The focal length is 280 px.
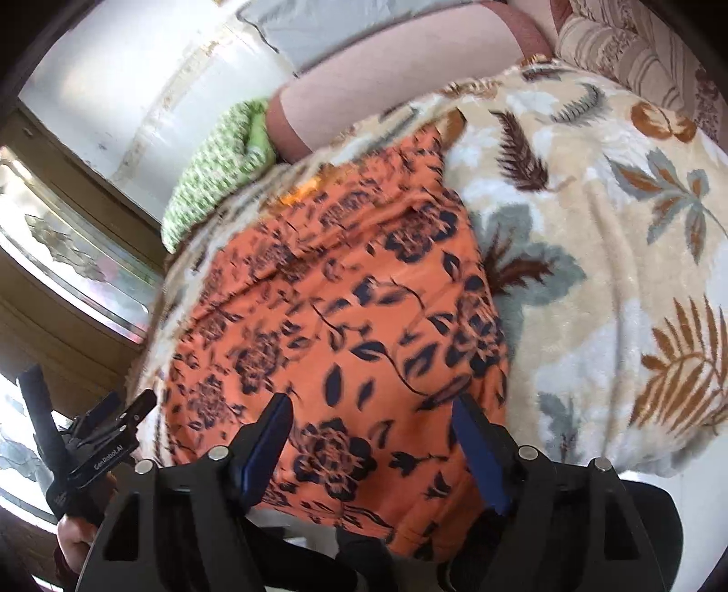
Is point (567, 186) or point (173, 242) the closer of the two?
point (567, 186)

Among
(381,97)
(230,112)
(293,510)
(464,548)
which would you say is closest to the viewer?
(464,548)

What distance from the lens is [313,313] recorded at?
0.270 metres

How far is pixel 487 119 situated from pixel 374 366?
38.3cm

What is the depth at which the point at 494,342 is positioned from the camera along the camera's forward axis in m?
0.166

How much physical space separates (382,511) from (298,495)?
0.080m

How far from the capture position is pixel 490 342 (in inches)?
6.54

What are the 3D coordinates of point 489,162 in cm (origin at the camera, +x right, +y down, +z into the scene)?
(13.4, -17.6, 25.4)

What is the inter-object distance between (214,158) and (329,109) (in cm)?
34.2

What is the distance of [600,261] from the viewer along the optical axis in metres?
0.149

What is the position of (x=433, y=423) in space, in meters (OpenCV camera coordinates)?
(0.041, 0.066, 0.168)

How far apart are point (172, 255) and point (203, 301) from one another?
44.3 cm

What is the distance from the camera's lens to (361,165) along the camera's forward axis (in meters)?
0.379

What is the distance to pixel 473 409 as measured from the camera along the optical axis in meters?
0.099

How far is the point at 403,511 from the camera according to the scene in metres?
0.162

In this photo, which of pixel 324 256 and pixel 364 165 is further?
pixel 364 165

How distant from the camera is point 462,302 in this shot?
0.615ft

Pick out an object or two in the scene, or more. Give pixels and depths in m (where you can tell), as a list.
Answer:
- leaf-print blanket [614, 255]
- striped cushion [637, 50]
- orange floral garment [346, 319]: 0.244 m
